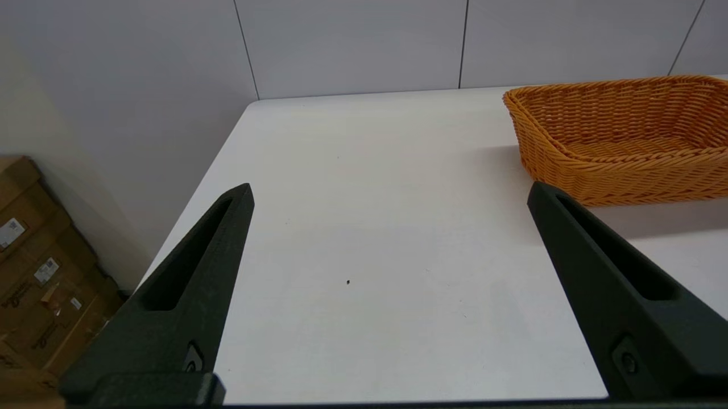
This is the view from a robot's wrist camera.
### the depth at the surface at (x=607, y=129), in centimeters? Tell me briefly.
The surface at (x=607, y=129) is at a depth of 53.0cm.

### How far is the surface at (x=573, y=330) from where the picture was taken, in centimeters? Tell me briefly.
The surface at (x=573, y=330) has a depth from the camera of 31.7cm.

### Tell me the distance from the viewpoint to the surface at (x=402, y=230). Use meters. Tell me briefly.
Measured from the camera, the surface at (x=402, y=230) is 0.417m away.

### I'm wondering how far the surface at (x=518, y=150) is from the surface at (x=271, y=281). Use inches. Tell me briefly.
Going straight from the surface at (x=271, y=281) to the surface at (x=518, y=150) covers 15.4in.

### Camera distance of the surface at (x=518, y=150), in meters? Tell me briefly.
Looking through the camera, the surface at (x=518, y=150) is about 0.535m away.

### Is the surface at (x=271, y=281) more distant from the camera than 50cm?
No

